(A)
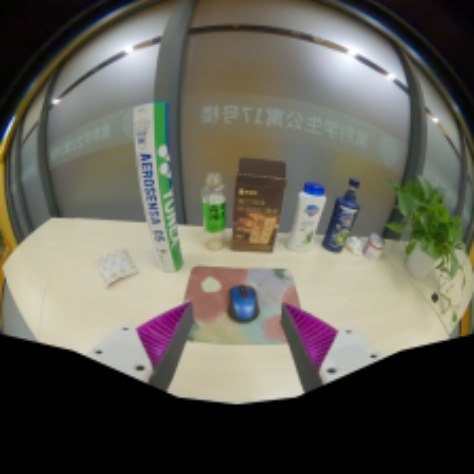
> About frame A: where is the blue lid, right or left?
right
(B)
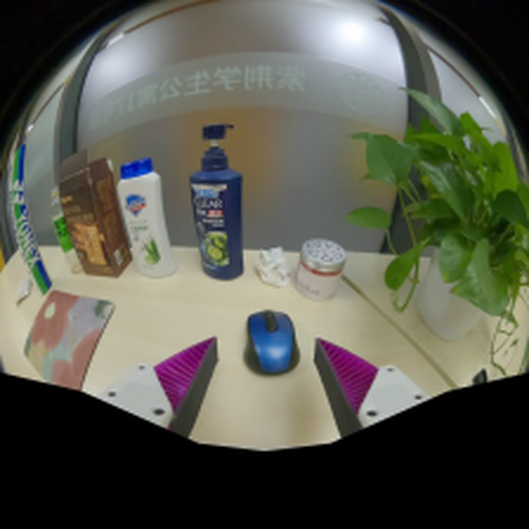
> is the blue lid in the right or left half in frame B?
left
